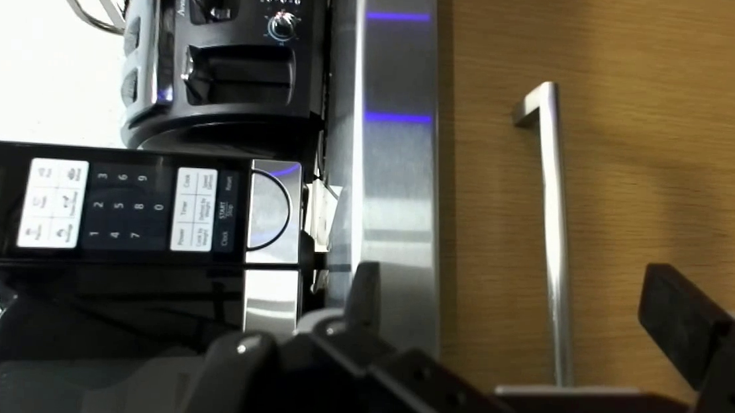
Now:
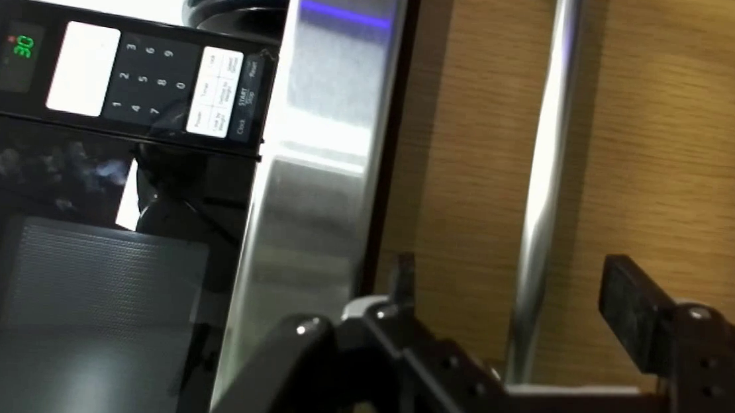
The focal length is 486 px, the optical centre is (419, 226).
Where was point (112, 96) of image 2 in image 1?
[88, 227]
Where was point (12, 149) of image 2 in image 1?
out of view
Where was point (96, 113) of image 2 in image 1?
[73, 245]
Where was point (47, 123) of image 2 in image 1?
[18, 262]
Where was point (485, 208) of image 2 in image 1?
[505, 297]
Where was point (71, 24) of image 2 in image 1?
[35, 161]
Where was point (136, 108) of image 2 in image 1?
[115, 234]
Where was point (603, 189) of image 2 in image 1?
[584, 269]
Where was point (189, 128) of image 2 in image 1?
[172, 246]
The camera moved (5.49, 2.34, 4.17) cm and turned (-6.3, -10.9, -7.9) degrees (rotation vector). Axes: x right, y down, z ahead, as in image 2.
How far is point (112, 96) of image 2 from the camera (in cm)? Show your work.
Same point in image 1: (88, 227)
Lens distortion: small
Without the rotation = (88, 227) rotated by (6.3, 10.9, 7.9) degrees = (213, 140)
Parallax in x = 213 - 112 = 101 px
Pixels from centre = 213 - 419 = -206 px
Depth = (focal length * move right - pixels from centre * move ahead) / parallax = (486 * 5.49 - (-206) * 4.17) / 101 = (2668.14 - (-859.02)) / 101 = 3527.16 / 101 = 34.9 cm
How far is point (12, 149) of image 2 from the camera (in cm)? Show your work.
Same point in image 1: out of view, so can't triangulate
Depth by eye: about 34.2 cm
